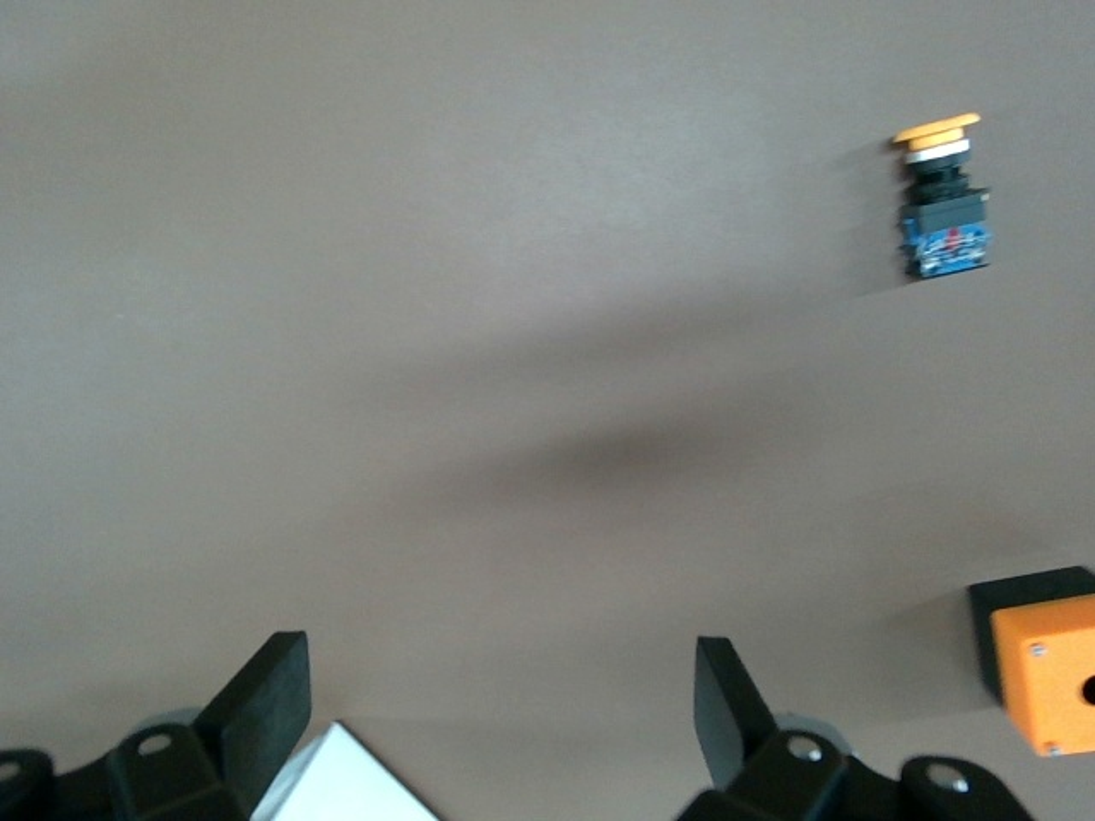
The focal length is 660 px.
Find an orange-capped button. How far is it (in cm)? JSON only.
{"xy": [941, 202], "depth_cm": 34.8}
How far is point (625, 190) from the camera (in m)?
0.392
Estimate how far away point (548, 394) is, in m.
0.427
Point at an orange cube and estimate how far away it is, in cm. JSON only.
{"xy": [1042, 661], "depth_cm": 36.8}
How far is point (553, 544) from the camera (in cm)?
45.3
